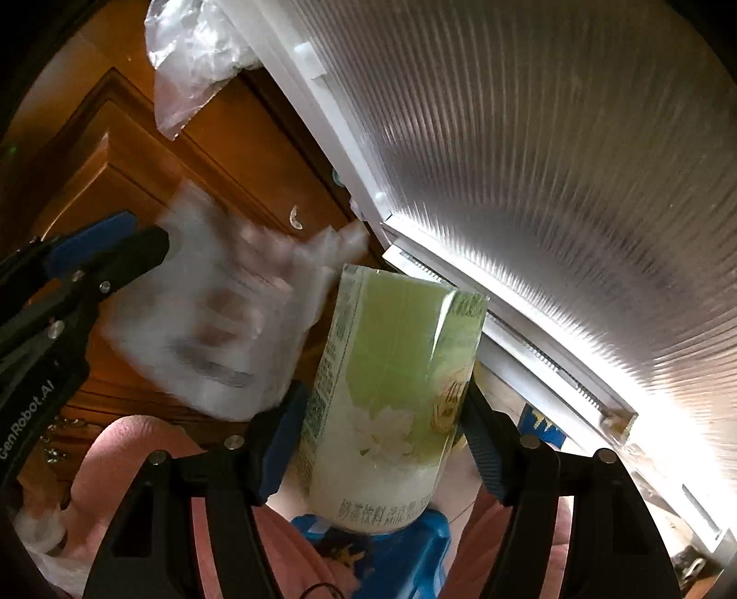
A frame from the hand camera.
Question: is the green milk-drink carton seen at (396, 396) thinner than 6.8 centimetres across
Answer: Yep

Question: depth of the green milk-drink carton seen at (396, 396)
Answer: Somewhere near 8.1 centimetres.

